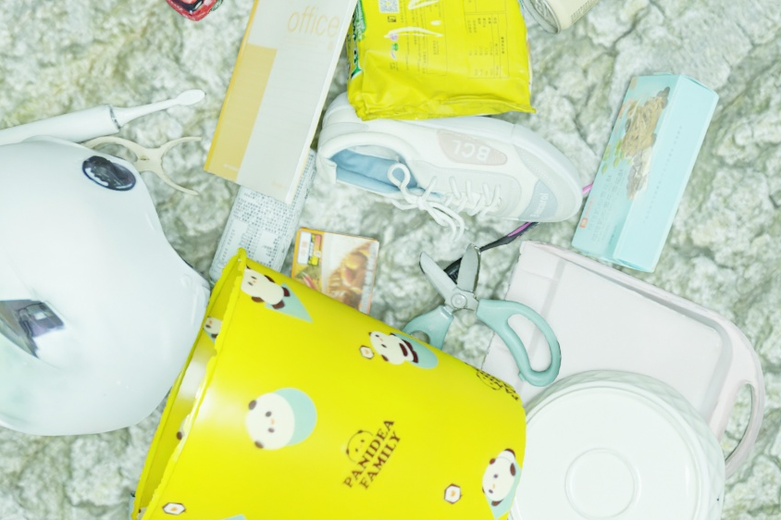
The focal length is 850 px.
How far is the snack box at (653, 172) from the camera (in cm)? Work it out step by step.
Endpoints: (681, 74), (611, 264)
Real size ~ 18.6 cm
Size in pixels = sqrt((681 - 611)**2 + (264 - 74)**2) = 202 px
Depth = focal length * real size / size in pixels = 850 * 18.6 / 202 = 78.3 cm
